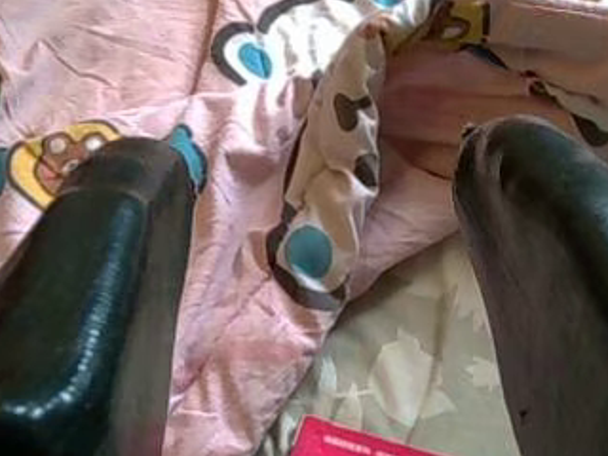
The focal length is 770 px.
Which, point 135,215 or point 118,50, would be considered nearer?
point 135,215

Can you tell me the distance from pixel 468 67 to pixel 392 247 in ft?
0.369

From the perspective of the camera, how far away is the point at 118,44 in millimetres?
538

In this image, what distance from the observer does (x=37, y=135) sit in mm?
456

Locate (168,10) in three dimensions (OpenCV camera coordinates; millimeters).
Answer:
(-102, -161, 561)

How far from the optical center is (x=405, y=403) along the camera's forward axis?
388mm

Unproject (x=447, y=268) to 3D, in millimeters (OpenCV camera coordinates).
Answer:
(82, 24, 437)

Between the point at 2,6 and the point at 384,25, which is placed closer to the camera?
the point at 384,25

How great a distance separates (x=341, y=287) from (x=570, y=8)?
0.196 metres

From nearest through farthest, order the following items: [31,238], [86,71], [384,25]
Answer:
[31,238] → [384,25] → [86,71]

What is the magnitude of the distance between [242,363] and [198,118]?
15.9cm

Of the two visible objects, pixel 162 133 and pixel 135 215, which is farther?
pixel 162 133

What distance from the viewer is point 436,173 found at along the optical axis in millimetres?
438

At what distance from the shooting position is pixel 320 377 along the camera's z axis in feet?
1.298

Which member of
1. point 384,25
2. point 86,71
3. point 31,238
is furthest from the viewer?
point 86,71

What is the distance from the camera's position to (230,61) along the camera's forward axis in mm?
516

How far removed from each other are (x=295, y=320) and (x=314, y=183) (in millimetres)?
75

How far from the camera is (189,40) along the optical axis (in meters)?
0.542

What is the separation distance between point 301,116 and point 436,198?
0.091 meters

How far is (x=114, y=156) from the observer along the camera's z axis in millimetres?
85

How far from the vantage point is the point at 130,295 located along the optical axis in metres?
0.065

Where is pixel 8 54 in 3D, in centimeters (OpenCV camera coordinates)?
(-20.6, -12.1, 52.8)

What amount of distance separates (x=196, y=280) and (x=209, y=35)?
8.83 inches
